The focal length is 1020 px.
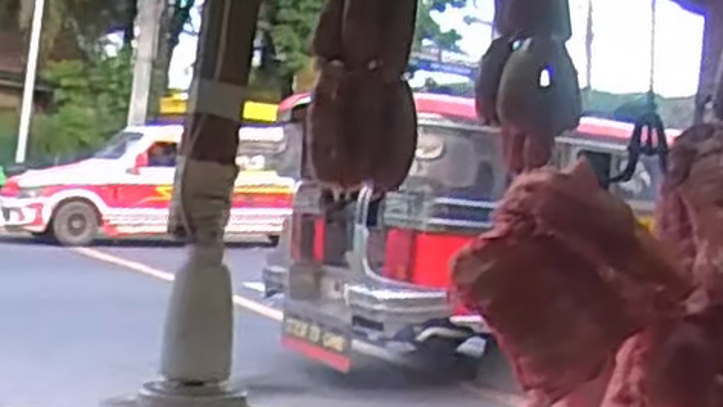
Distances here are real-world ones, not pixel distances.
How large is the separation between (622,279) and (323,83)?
1.079 feet

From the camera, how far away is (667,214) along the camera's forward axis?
99.8cm

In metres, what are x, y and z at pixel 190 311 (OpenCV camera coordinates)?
(-0.124, 0.078, 0.742)

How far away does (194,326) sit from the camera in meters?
0.743

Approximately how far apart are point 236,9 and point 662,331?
0.521 m

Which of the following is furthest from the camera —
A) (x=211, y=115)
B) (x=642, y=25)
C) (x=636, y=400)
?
(x=642, y=25)

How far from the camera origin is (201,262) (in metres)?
0.744

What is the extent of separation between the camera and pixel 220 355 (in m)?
0.749

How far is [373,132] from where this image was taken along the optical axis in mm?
783

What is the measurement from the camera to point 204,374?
745 mm

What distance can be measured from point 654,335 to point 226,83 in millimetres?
497

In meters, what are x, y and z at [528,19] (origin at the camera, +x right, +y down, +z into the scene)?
(0.140, -0.155, 0.853)

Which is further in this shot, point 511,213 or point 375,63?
point 511,213

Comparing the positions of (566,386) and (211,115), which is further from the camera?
(566,386)

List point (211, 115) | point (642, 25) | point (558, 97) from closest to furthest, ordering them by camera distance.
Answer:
point (211, 115)
point (558, 97)
point (642, 25)

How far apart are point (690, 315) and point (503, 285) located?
183mm

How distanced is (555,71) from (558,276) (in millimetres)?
190

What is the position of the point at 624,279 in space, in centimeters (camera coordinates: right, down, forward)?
(23.1, 6.7, 90.0)

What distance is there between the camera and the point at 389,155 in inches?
31.35

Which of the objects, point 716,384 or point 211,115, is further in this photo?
point 716,384

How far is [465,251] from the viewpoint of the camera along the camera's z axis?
940mm

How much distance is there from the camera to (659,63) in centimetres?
226.6

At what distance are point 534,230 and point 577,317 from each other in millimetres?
94
